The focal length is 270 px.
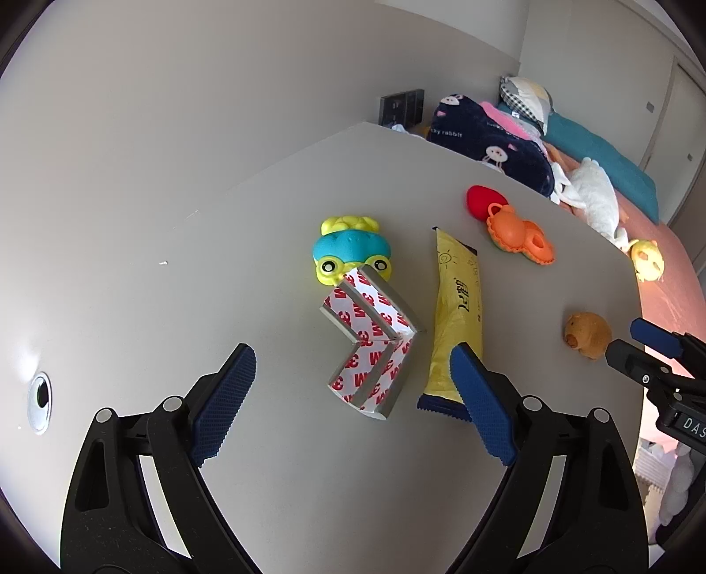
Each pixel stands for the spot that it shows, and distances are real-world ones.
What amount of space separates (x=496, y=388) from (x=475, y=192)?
0.742 feet

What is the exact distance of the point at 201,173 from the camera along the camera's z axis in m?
0.228

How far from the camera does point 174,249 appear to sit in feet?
0.695

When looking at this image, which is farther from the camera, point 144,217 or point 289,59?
point 289,59

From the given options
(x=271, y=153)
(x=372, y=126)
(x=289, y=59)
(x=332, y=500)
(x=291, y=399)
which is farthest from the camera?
(x=372, y=126)

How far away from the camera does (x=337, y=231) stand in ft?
0.652

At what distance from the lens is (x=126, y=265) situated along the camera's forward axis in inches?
7.75

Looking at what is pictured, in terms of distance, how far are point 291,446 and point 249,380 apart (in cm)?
5.7

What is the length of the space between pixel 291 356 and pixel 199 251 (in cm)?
13.1

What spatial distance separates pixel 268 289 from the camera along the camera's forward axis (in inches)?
7.53

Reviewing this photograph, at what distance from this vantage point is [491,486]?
0.112 meters

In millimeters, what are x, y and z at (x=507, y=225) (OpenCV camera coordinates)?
(136, -49, 211)

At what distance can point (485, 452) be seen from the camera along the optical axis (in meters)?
0.126

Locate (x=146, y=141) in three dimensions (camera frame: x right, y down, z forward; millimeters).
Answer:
(-177, -119, 159)

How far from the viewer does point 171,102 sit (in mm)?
156

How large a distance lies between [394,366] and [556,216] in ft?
1.006

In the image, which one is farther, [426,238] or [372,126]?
[372,126]

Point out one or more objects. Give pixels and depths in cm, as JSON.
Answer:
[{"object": "blue-and-yellow frog toy", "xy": [351, 252], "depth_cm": 17.9}, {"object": "grey table", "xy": [145, 310], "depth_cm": 17.2}, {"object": "orange plastic toy", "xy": [519, 234], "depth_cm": 20.8}, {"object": "yellow packet", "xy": [457, 310], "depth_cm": 15.5}, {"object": "L-shaped corner guard", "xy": [371, 345], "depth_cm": 14.5}]
